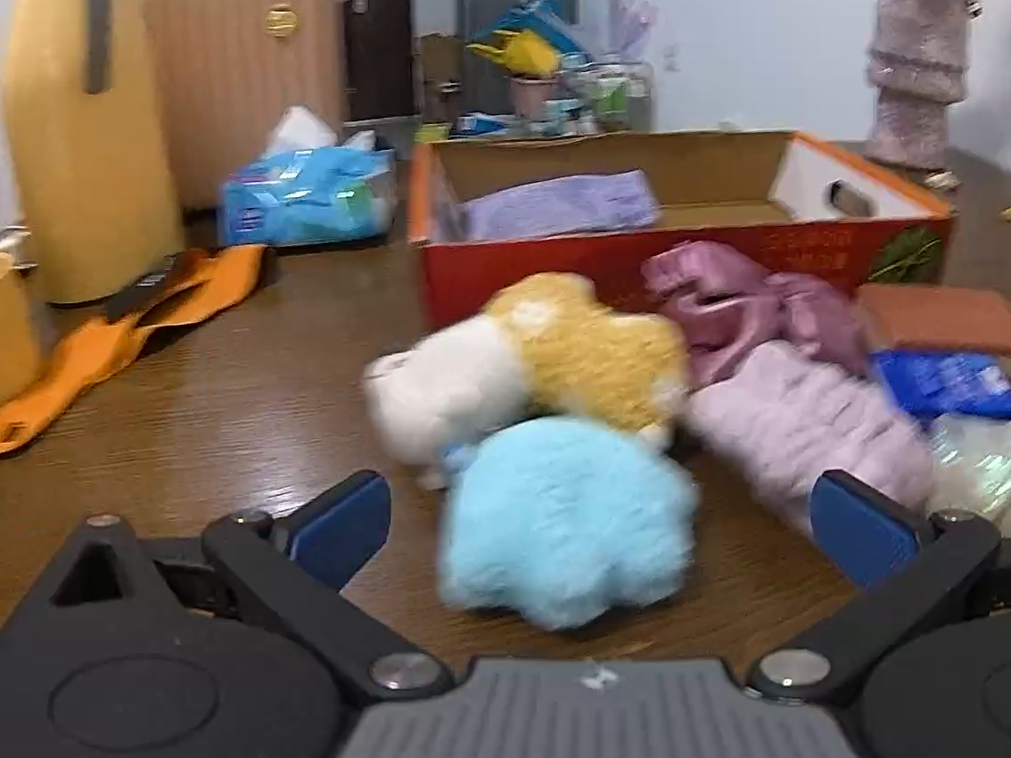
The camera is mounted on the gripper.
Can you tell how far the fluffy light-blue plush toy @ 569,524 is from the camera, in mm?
I'd estimate 210 millimeters.
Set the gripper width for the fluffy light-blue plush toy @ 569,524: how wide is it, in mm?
Best guess: 84 millimeters.
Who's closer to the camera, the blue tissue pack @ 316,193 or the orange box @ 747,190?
The blue tissue pack sits closer.
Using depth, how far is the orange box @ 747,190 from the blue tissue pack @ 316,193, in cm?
Straight line: 37.0 centimeters.
